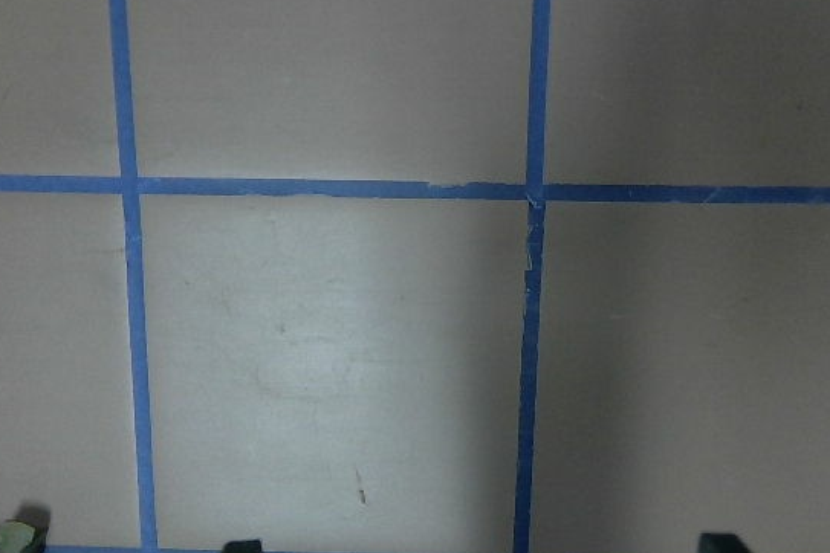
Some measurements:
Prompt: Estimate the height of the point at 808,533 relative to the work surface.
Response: 0.0 in

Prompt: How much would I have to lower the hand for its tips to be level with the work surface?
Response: 10.8 in

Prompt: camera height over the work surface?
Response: 16.6 in

